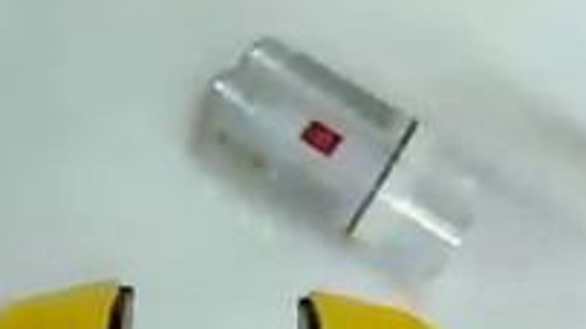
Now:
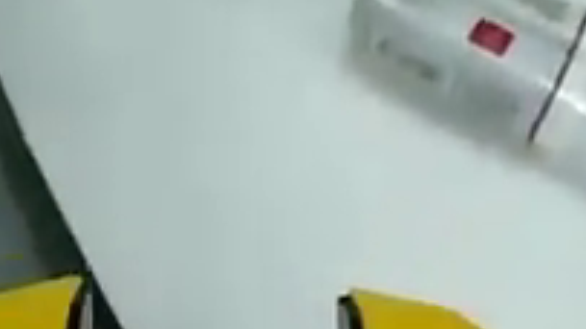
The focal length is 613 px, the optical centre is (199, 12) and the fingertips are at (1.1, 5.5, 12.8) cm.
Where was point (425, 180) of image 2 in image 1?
[249, 260]
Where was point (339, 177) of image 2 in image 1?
[171, 250]
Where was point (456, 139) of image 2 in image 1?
[282, 224]
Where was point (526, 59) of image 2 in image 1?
[351, 161]
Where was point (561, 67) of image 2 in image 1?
[383, 171]
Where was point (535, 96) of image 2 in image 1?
[356, 195]
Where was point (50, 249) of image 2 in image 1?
out of view
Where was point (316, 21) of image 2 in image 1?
[164, 106]
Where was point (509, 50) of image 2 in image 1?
[336, 151]
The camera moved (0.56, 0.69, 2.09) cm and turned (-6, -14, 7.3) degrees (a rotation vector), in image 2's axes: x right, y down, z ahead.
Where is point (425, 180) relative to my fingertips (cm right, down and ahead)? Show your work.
Same point in image 1: (249, 260)
Lens distortion: too large to triangulate
Depth by eye ≈ 19.3 cm
Right of the camera ≈ 7.7 cm
Down from the camera ≈ 5.7 cm
Offset = (right, down, depth) − fingertips = (7.7, 5.7, 19.3) − (1.1, 5.5, 12.8) = (6.6, 0.2, 6.5) cm
Is that point where the fingertips would close? no
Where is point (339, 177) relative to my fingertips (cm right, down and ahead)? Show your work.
Same point in image 1: (171, 250)
Lens distortion: too large to triangulate
Depth by eye ≈ 19.8 cm
Right of the camera ≈ 4.7 cm
Down from the camera ≈ 5.6 cm
Offset = (right, down, depth) − fingertips = (4.7, 5.6, 19.8) − (1.1, 5.5, 12.8) = (3.6, 0.1, 7.0) cm
Is that point where the fingertips would close? no
